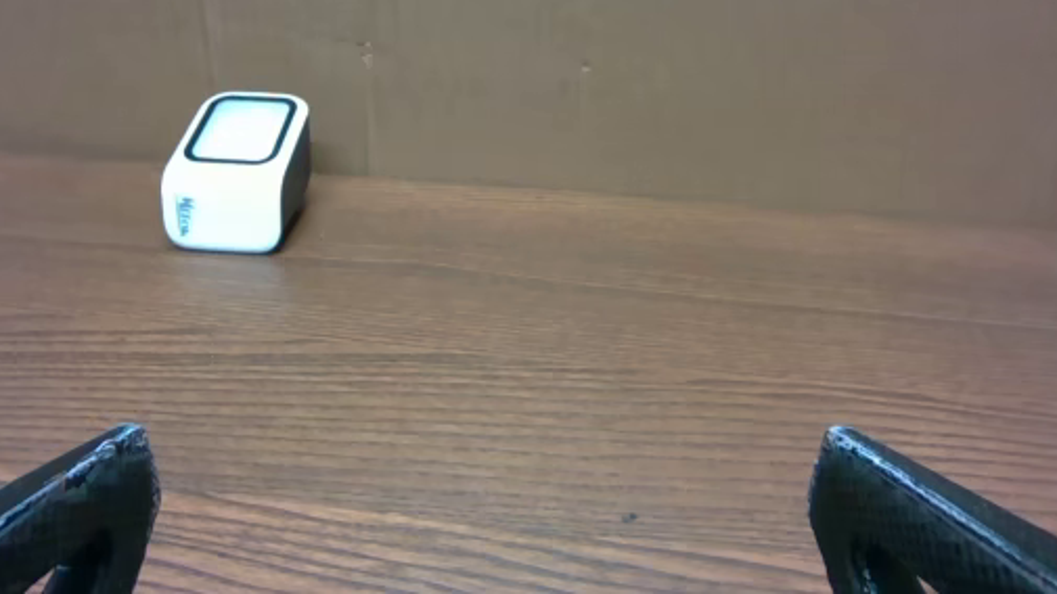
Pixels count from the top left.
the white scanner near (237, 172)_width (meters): 0.103
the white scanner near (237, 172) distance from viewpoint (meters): 0.491
